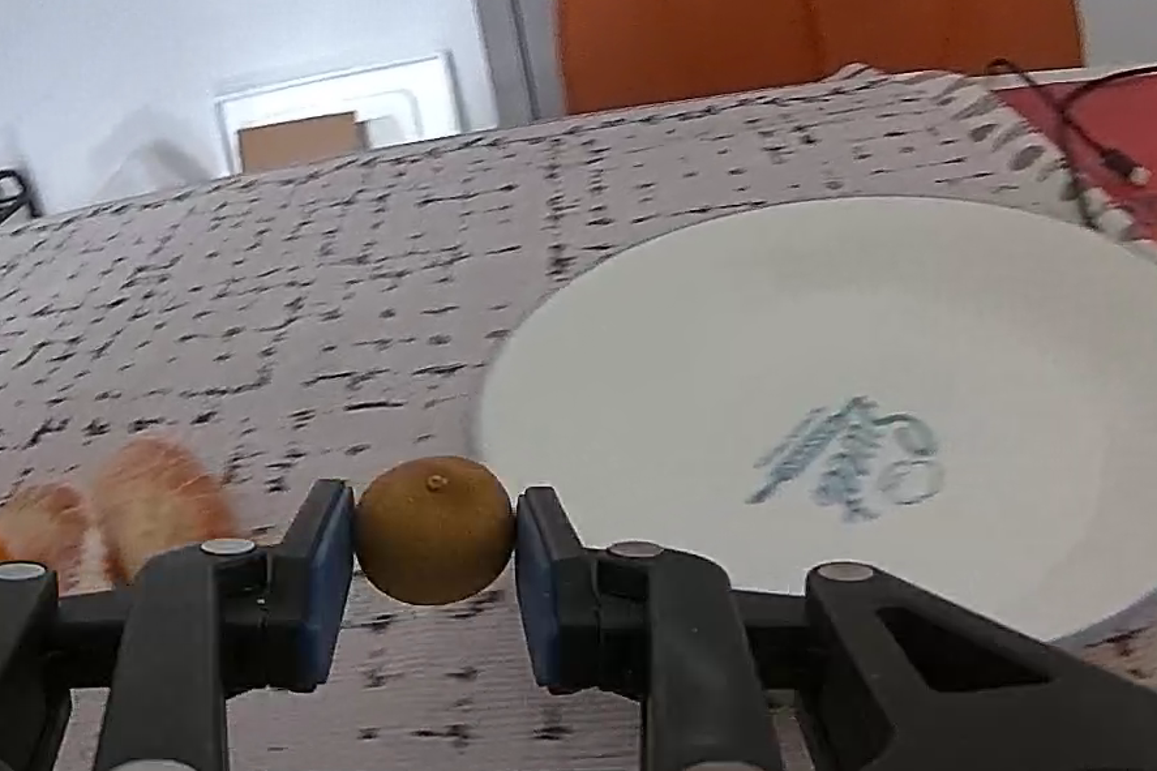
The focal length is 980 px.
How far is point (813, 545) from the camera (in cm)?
22.3
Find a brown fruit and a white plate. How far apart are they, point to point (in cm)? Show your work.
Brown fruit: at (431, 521), depth ~ 12.8 cm
White plate: at (989, 403), depth ~ 24.7 cm
Offset across the image ~ 15.8 cm
Depth offset = 24.7 - 12.8 = 11.9 cm
Total distance = sqrt(offset across the image**2 + depth offset**2) = sqrt(15.8**2 + 11.9**2) = 19.8 cm
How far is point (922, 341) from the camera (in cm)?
27.8
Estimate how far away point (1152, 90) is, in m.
0.46
